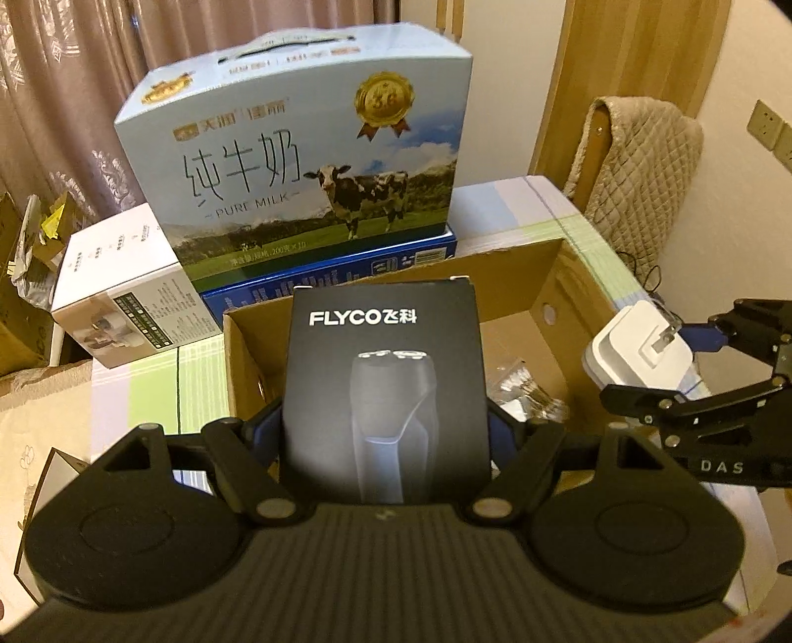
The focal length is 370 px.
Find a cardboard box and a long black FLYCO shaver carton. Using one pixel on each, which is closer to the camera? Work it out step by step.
Cardboard box: pixel (292, 141), depth ≈ 24.2 cm
Long black FLYCO shaver carton: pixel (386, 396), depth ≈ 12.6 cm
Depths: 12.6 < 24.2
Closer: long black FLYCO shaver carton
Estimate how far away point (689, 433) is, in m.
0.113
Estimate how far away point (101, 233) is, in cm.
32.7
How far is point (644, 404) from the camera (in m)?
0.148
